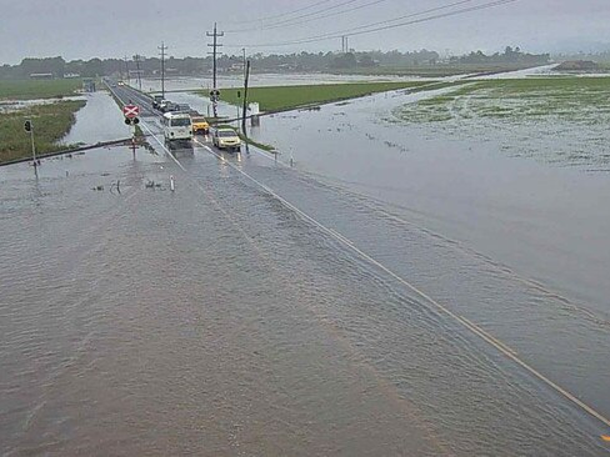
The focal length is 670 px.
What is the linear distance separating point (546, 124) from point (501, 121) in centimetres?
389

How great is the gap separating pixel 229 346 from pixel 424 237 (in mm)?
8694

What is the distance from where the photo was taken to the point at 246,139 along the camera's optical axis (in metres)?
44.1

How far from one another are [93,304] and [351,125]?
4034 centimetres

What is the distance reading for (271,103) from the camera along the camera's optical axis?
78.1 metres

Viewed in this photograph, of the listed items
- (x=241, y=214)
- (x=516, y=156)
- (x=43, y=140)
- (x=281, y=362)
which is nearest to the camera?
(x=281, y=362)

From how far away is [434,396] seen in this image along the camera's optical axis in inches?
404

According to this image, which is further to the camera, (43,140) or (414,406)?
(43,140)

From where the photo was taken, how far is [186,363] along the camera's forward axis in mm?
11559

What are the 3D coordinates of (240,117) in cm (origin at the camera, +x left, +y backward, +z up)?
(579, -6011, 995)

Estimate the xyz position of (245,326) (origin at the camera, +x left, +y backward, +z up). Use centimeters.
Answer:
(116, -1311, -192)

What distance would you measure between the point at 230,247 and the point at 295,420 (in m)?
9.47

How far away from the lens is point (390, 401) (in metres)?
10.1

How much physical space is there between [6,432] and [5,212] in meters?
15.9

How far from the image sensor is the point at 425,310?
13755 mm

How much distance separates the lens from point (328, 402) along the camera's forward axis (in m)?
10.1

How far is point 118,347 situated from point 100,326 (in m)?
1.19

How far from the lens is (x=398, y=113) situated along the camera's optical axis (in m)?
62.3

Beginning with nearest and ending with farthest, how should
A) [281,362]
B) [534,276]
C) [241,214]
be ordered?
[281,362] → [534,276] → [241,214]

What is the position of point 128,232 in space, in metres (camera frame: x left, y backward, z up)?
(5.43, -20.49, -0.13)

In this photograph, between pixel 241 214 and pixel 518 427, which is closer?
pixel 518 427

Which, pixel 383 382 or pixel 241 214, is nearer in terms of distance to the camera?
pixel 383 382

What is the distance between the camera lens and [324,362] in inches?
451
